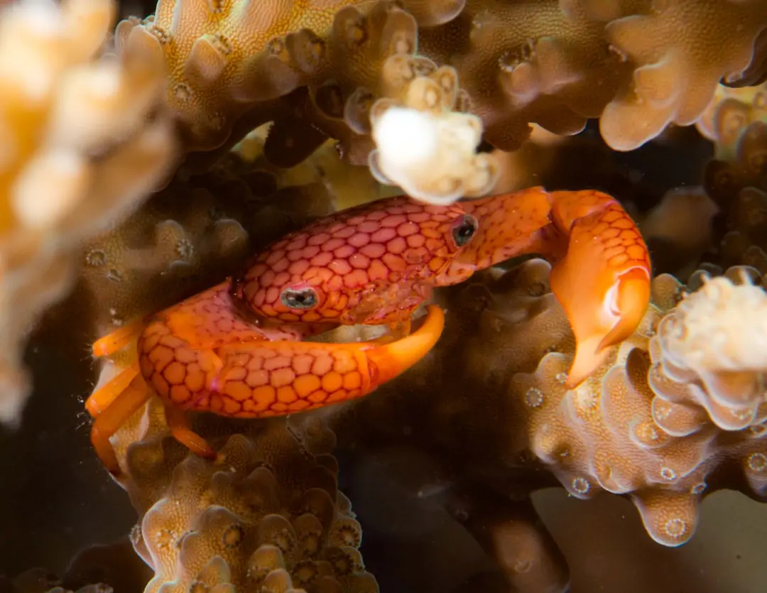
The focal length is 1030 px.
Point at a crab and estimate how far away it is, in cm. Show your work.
Pixel: (366, 287)
Opposite edges: (89, 398), (634, 229)
Apparent span = sqrt((634 - 89)**2 + (398 - 229)**2) = 571 px
Actual span ~ 2.5 cm
Depth = focal length * actual span / apparent span = 1030 * 2.5 / 571 = 4.5 cm
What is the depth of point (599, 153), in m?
0.053
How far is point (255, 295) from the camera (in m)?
0.046
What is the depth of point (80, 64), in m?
0.033
